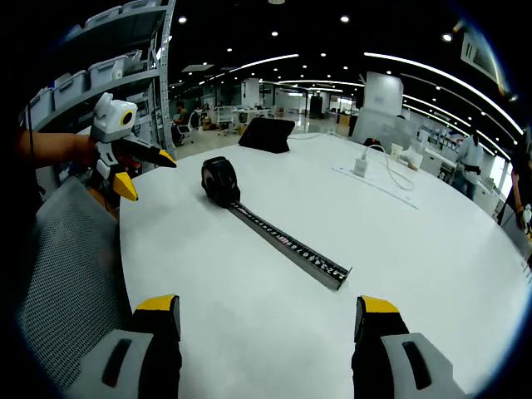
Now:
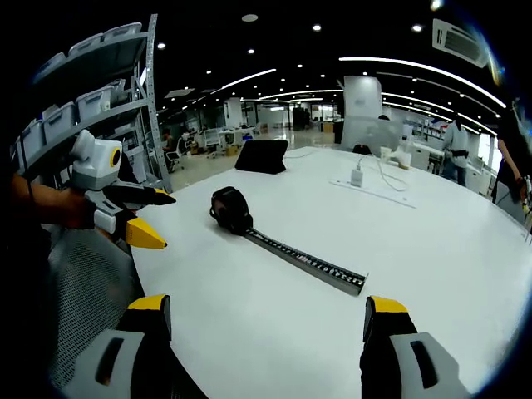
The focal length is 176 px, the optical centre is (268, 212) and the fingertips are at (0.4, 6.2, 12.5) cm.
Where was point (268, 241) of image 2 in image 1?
[251, 217]
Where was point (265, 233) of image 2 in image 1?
[250, 208]
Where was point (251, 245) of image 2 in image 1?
[233, 219]
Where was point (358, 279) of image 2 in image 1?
[339, 272]
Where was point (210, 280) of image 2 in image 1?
[183, 248]
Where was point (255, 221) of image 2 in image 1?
[244, 196]
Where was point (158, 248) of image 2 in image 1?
[131, 199]
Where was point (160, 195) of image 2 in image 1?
[162, 157]
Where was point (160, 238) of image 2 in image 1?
[134, 193]
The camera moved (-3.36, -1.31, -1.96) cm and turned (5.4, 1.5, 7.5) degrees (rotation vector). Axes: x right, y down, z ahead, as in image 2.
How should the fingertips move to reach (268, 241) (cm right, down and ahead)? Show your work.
In image 1: (251, 217)
Lens distortion: small
With the camera's turn undone = (251, 217) rotated by (-5.4, -1.5, -7.5) degrees = (248, 236)
Shift in x = 248 − 268 = -20 px
Pixels from centre = 248 − 268 = -20 px
Depth = (focal length × move right − pixels from centre × move ahead) / shift = (176 × (-3.36) − (-20) × (-1.96)) / (-20) = (-591.36 − 39.2) / (-20) = -630.56 / (-20) = 31.5 cm
Right of the camera = (x − centre x) × depth / focal length = (268 − 268) × 31.5 / 176 = 0.0 cm
Down from the camera = (y − centre y) × depth / focal length = (241 − 212) × 31.5 / 176 = 5.2 cm
From the fingertips = (right, down, depth) − fingertips = (0.0, 5.2, 31.5) − (0.4, 6.2, 12.5) = (-0.4, -1.0, 19.0) cm
Between the fingers? no
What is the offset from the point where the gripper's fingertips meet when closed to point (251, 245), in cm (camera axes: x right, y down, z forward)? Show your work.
In image 1: (233, 219)
Lens distortion: small
With the camera's turn undone = (233, 219) rotated by (-5.4, -1.5, -7.5) degrees = (230, 241)
Shift in x = 230 − 251 = -21 px
Pixels from centre = 230 − 268 = -38 px
Depth = (focal length × move right − pixels from centre × move ahead) / shift = (176 × (-3.36) − (-38) × (-1.96)) / (-21) = (-591.36 − 74.48) / (-21) = -665.84 / (-21) = 31.7 cm
Right of the camera ≈ -3.1 cm
Down from the camera ≈ 6.1 cm
From the fingertips = (right, down, depth) − fingertips = (-3.1, 6.1, 31.7) − (0.4, 6.2, 12.5) = (-3.5, -0.1, 19.2) cm
Between the fingers? no
